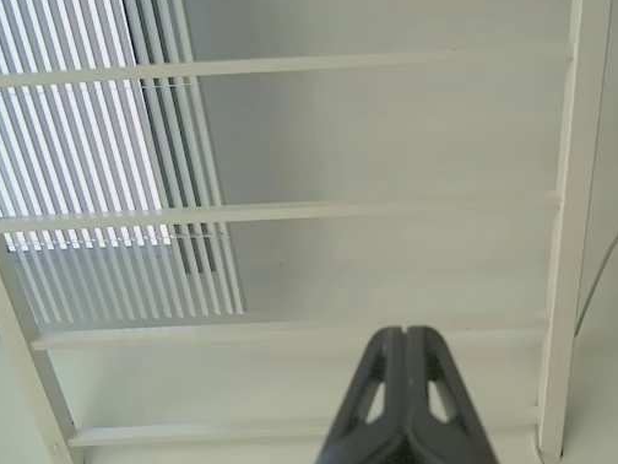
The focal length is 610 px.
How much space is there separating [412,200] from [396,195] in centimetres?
25.9

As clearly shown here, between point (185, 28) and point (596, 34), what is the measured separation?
52.2cm

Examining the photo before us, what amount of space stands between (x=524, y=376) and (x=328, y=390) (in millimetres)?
349

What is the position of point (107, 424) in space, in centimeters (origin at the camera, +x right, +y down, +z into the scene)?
(-35.7, 34.4, 108.3)

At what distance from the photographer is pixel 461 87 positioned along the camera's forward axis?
989 millimetres

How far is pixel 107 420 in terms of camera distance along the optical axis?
1.085m

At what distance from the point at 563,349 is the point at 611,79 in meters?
0.431

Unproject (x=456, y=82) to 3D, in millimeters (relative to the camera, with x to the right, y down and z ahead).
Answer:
(242, -242, 984)

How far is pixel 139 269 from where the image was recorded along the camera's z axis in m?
1.093

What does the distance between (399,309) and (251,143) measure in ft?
1.322

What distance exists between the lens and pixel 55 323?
1.117 meters

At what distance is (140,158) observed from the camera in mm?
966

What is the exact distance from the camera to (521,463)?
37.01 inches

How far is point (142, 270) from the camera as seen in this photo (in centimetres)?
109.5

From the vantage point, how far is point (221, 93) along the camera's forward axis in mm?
1043

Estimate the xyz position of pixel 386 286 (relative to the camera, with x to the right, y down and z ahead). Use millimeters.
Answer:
(147, 104, 1112)

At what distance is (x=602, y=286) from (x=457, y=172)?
13.21 inches

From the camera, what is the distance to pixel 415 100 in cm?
100.8
